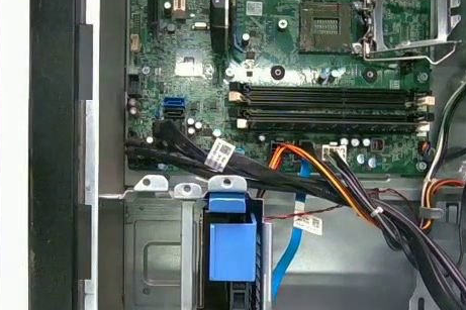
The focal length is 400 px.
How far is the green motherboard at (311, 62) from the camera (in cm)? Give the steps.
Real size ≈ 24.2 cm
Edge pixels: (130, 59), (429, 65)
Size in the image = √((429 - 130)² + (65 - 59)²) = 299 px
Distance = focal length × real size / size in the image = 400 × 24.2 / 299 = 32.4 cm
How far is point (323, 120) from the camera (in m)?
0.311
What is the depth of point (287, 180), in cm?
26.3
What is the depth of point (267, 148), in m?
0.322
